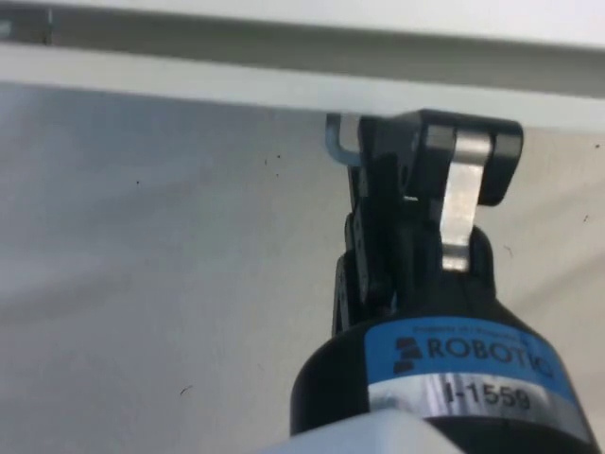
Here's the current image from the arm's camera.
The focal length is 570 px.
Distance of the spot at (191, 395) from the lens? 603 mm
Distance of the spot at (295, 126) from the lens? 525 mm
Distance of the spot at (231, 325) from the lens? 582 mm
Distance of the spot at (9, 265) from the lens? 545 mm
